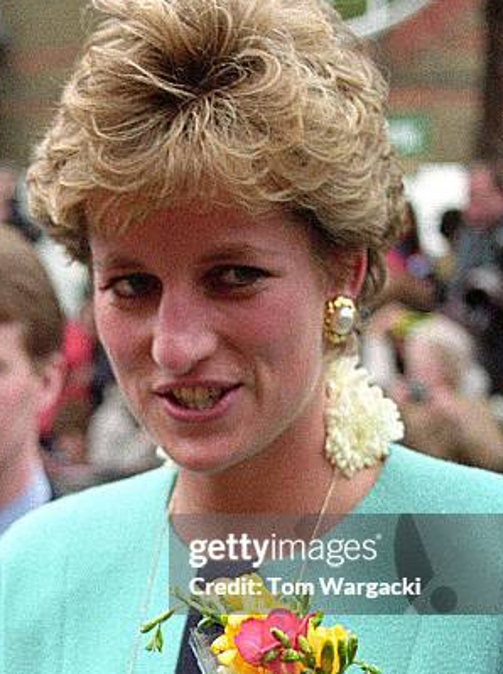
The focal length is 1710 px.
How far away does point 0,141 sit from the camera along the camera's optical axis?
2119cm

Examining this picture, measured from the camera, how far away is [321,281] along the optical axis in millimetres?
2214

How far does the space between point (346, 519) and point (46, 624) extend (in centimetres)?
47

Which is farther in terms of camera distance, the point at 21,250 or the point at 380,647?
the point at 21,250

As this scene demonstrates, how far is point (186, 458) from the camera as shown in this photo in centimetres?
215

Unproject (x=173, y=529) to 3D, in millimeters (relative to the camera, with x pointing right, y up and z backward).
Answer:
(-111, -272, -2406)

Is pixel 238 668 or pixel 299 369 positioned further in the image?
pixel 299 369

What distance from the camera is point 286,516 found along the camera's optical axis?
7.50ft

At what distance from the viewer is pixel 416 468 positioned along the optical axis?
7.74 feet

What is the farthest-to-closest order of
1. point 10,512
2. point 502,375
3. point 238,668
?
point 502,375 → point 10,512 → point 238,668

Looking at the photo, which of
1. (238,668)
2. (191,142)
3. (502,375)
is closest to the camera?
(238,668)

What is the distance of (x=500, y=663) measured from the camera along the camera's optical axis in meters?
2.11

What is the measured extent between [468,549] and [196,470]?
36 cm

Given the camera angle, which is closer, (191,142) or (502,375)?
(191,142)

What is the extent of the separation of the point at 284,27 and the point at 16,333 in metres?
1.46

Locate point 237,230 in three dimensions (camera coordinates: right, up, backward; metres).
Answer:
(-0.02, 0.13, -2.09)

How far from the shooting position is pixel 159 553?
2.39 m

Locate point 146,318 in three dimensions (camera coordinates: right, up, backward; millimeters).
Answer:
(-132, 23, -2136)

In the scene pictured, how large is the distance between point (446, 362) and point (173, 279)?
433 cm

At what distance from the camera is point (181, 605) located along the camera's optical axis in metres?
2.07

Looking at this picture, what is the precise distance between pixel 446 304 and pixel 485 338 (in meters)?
0.36

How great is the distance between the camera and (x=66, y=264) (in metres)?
2.46

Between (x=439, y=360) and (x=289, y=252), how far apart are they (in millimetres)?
4230
